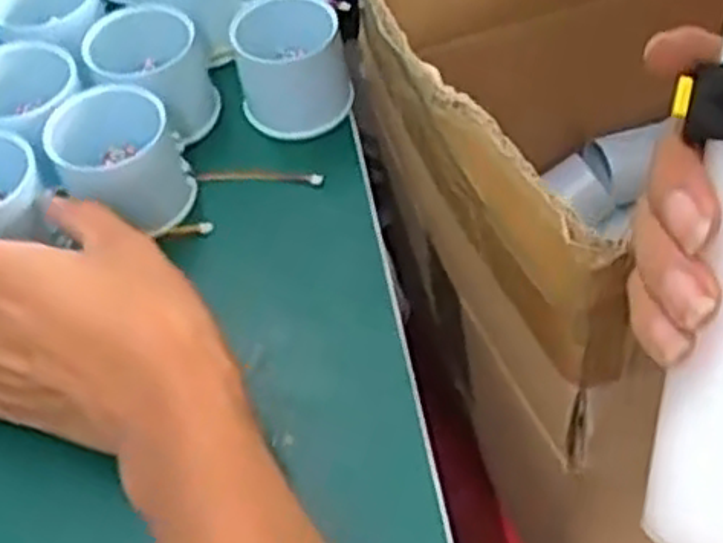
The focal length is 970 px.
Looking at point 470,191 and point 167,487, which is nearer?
point 167,487

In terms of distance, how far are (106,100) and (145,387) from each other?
6.35 inches

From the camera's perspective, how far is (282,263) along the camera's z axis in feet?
1.485

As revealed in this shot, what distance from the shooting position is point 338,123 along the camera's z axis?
1.600ft

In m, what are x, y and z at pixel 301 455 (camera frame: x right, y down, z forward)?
(-0.021, 0.070, 0.393)

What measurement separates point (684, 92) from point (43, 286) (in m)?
0.234

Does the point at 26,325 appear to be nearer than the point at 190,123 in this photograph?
Yes

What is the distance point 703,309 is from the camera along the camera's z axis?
221 millimetres

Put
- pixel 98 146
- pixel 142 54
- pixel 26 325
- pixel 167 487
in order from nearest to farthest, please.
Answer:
1. pixel 167 487
2. pixel 26 325
3. pixel 98 146
4. pixel 142 54

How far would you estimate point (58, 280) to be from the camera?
365 millimetres

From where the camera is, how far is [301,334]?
43.3cm

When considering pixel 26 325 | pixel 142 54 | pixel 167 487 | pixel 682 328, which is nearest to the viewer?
pixel 682 328

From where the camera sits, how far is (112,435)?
35.8 centimetres

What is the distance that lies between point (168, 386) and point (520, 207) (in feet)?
0.435

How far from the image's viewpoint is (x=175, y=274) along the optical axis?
0.381 meters

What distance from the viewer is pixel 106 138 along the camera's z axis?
17.94 inches

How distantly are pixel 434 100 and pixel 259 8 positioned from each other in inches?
6.14

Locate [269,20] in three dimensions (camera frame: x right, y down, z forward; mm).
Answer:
(-46, -127, 487)

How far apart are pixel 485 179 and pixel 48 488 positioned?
198mm

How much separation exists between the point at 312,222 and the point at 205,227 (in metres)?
0.048

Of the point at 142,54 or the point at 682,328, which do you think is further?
the point at 142,54

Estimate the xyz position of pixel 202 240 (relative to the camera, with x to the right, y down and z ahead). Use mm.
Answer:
(-71, -15, 457)

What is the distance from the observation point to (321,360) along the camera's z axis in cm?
42.3
